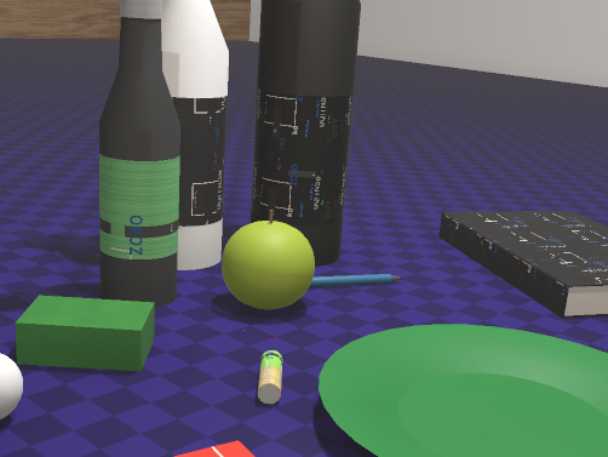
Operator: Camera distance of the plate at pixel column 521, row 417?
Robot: About 50.4 centimeters.
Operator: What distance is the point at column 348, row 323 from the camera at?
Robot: About 64.5 centimeters from the camera.
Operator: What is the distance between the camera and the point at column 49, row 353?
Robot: 53.5 centimeters or so.
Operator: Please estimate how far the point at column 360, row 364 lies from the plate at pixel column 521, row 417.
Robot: The distance is about 10.5 centimeters.
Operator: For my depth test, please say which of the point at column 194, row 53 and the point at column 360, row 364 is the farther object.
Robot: The point at column 194, row 53 is the more distant one.
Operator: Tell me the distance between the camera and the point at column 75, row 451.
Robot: Roughly 44.1 centimeters from the viewpoint.
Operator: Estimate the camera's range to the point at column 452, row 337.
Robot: The camera is 59.0 centimeters from the point at column 452, row 337.
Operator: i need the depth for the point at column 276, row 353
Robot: That's 54.8 centimeters.
